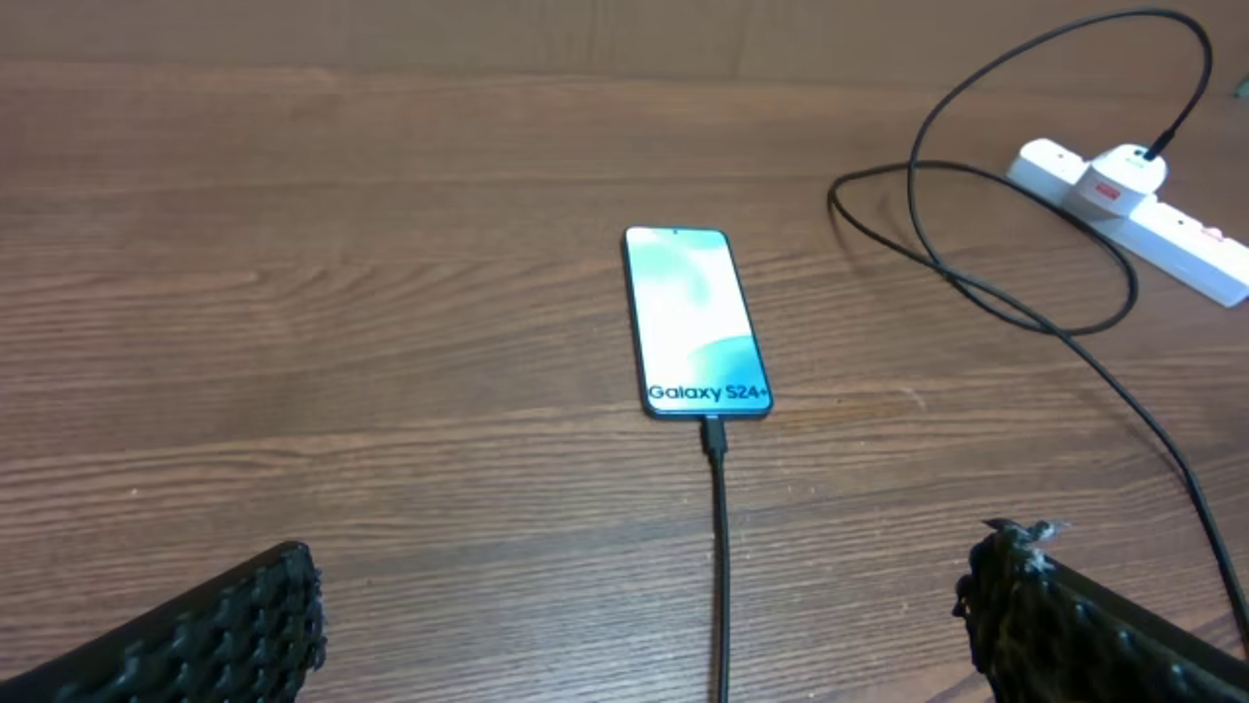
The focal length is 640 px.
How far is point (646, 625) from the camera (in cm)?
28.6
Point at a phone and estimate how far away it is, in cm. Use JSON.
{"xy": [699, 360], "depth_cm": 37.9}
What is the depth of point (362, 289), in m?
0.39
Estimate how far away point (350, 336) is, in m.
0.36
